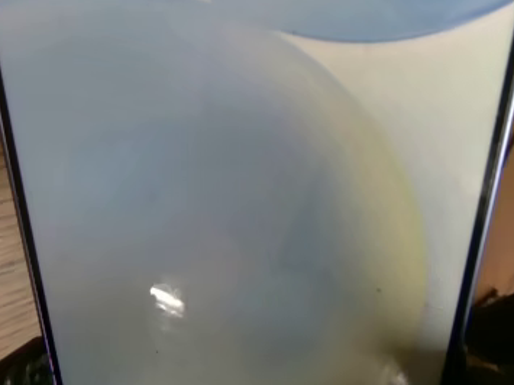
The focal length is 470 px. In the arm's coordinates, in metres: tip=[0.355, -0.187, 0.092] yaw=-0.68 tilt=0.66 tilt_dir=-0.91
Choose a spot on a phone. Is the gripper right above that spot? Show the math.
Phone: pixel (255, 83)
Where the gripper would land: (254, 364)
Gap right in the picture ≈ 0.002 m
Gap up in the picture ≈ 0.058 m
Picture right, in the arm's axes = (cos(yaw), sin(yaw)) = (cos(-0.68), sin(-0.68)) = (0.778, -0.629)
Picture up, in the arm's axes = (-sin(yaw), cos(yaw)) = (0.629, 0.778)
Move = gap right × picture right + gap up × picture up = 0.002 × (0.778, -0.629) + 0.058 × (0.629, 0.778) = (0.038, 0.044) m
Target = tip + move = (0.355, -0.187) + (0.038, 0.044) = (0.393, -0.143) m
Distance to move = √(0.038² + 0.044²) = 0.058 m
Lined up (within 0.02 m)? 0.058 ≥ 0.02, so no
